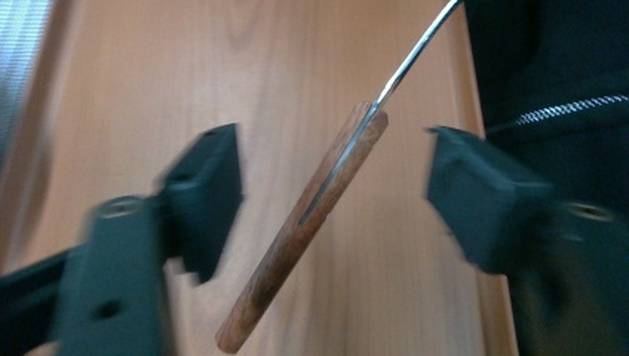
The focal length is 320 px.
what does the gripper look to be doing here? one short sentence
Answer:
It looks to be lining up its open jaws around a utensil, likely to grasp it.
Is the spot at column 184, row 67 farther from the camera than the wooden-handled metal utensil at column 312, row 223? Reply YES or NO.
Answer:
YES.
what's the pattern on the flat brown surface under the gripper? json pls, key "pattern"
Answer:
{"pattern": "wood grain"}
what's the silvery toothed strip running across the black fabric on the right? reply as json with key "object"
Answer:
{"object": "zipper"}
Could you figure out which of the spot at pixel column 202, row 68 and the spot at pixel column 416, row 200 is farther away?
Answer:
The spot at pixel column 202, row 68.
